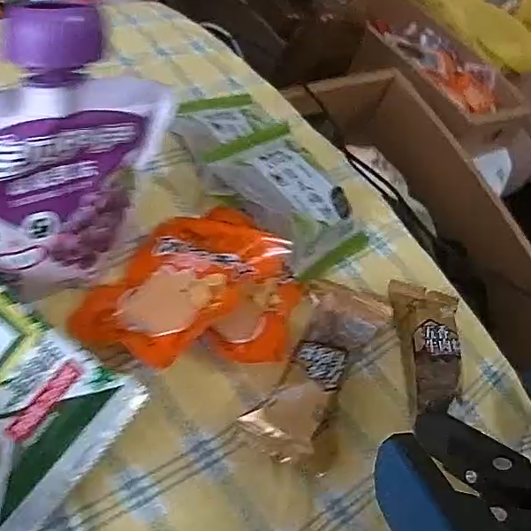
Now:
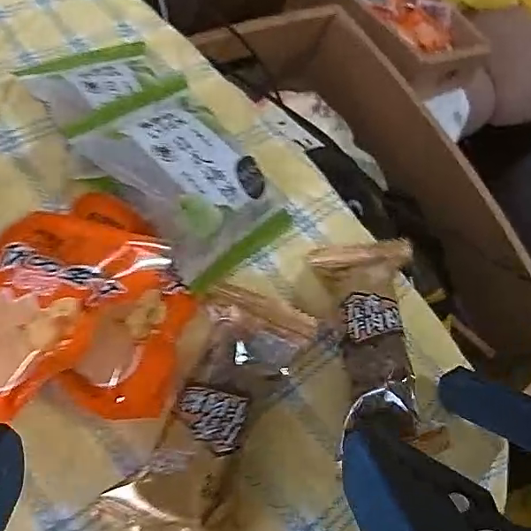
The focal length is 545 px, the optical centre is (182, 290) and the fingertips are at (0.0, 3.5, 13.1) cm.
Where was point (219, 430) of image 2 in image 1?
[326, 373]
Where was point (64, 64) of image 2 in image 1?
[190, 107]
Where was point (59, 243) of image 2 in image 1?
[202, 239]
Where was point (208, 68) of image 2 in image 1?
[300, 119]
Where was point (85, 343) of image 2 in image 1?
[228, 308]
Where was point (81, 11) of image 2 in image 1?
[196, 65]
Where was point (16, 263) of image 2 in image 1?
[171, 250]
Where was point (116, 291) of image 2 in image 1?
[250, 272]
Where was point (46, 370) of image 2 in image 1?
[202, 322]
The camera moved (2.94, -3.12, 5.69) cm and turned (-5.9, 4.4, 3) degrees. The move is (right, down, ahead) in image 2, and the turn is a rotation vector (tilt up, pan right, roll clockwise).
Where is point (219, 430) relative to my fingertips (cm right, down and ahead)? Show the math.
In image 1: (326, 373)
Lens distortion: small
Corrected for the turn = (326, 373) rotated by (5.9, -4.4, -3) degrees = (283, 309)
Disparity in y = 309 - 430 = -121 px
Pixels from centre = 309 - 290 = 19 px
Depth = (focal length * move down - pixels from centre * move ahead) / disparity = (545 * (-3.12) - 19 * 5.69) / (-121) = (-1700.4 - 108.11) / (-121) = -1808.51 / (-121) = 14.9 cm
Right of the camera = (x - centre x) * depth / focal length = (219 - 182) * 14.9 / 545 = 1.0 cm
Down from the camera = (y - centre y) * depth / focal length = (430 - 290) * 14.9 / 545 = 3.8 cm
Offset = (right, down, depth) - fingertips = (1.0, 3.8, 14.9) - (0.0, 3.5, 13.1) = (1.0, 0.3, 1.8) cm
Would the fingertips close on that exact spot? no
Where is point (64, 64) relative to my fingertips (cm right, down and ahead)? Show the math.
In image 1: (190, 107)
Lens distortion: too large to triangulate
Estimated depth ≈ 22.5 cm
Right of the camera ≈ -5.3 cm
Down from the camera ≈ -10.1 cm
Offset = (right, down, depth) - fingertips = (-5.3, -10.1, 22.5) - (0.0, 3.5, 13.1) = (-5.3, -13.6, 9.4) cm
Would the fingertips close on that exact spot? no
